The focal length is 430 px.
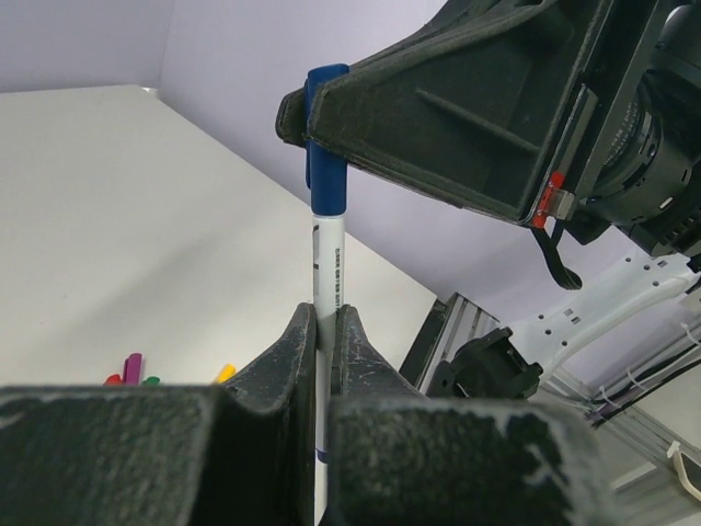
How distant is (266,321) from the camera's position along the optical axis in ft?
1.738

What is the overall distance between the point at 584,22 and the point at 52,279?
49.7 cm

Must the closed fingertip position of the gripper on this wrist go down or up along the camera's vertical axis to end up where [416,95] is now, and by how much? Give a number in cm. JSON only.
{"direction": "up", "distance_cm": 6.7}

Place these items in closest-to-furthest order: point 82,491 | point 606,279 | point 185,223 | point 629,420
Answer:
point 82,491
point 606,279
point 185,223
point 629,420

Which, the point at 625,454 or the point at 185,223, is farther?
the point at 625,454

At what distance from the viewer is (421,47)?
11.7 centimetres

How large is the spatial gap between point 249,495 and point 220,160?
76.9 centimetres

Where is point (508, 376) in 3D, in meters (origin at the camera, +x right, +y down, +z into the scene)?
(0.160, 0.111, 0.428)

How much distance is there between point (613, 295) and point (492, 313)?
34.0 cm

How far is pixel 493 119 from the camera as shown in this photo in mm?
139

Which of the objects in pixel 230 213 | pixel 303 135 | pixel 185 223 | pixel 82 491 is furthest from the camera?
pixel 230 213

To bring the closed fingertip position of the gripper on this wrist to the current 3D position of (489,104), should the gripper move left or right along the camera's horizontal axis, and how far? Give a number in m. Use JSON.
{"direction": "right", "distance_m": 0.043}

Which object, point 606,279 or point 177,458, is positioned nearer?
point 177,458

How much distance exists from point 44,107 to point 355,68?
2.365ft

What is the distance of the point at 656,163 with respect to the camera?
189mm

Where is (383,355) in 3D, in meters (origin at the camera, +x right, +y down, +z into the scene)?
(0.047, 0.121, 0.581)

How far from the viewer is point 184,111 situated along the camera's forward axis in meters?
0.857

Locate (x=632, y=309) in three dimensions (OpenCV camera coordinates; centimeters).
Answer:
(28.3, 4.4, 42.4)

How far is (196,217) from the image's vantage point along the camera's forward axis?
614 millimetres

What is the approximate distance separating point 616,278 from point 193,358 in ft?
1.463

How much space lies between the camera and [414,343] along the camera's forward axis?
0.629 meters

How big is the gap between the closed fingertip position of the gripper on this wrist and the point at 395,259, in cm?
64.9

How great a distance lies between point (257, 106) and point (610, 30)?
28.58 inches

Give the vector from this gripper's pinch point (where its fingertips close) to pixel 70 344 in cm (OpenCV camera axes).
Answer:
(-26.3, 5.5, 25.0)

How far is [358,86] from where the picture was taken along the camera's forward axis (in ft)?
0.363

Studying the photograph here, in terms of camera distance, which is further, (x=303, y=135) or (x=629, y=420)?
(x=629, y=420)

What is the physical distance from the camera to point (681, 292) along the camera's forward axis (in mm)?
419
